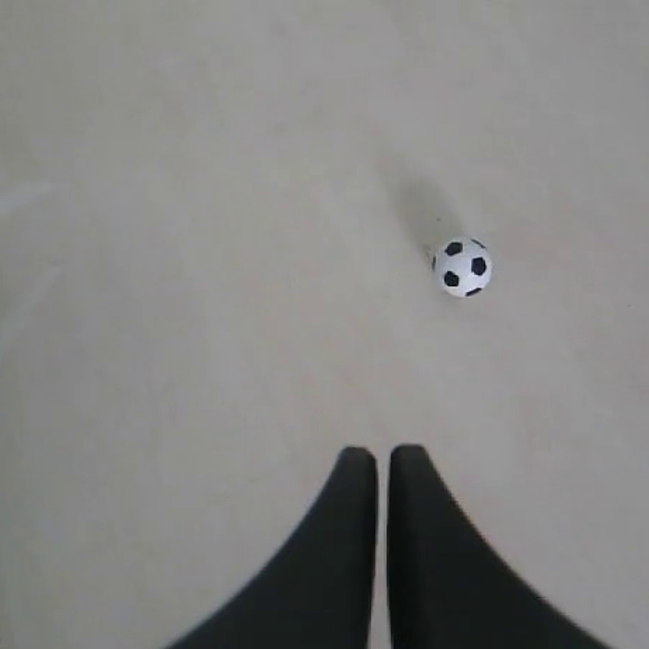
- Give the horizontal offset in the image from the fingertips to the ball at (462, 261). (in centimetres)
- right: 4.6cm
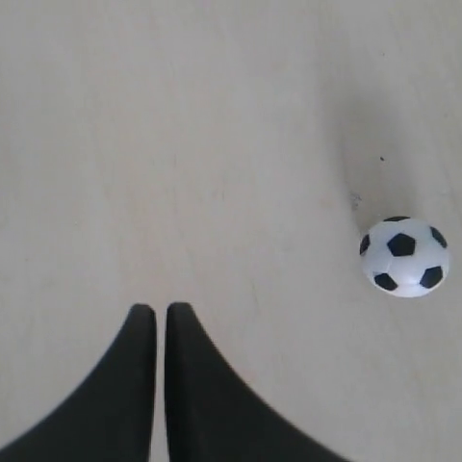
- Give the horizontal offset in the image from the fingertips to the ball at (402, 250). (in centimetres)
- right: 9.8cm
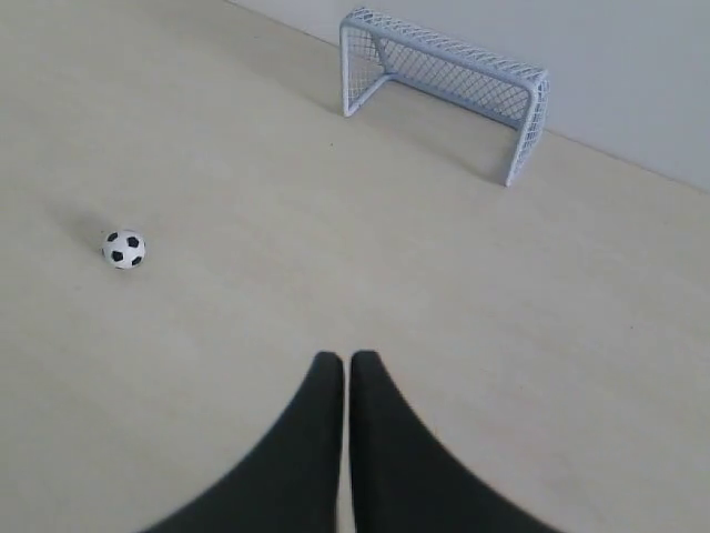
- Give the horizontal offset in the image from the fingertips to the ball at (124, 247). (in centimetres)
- left: 19.4cm
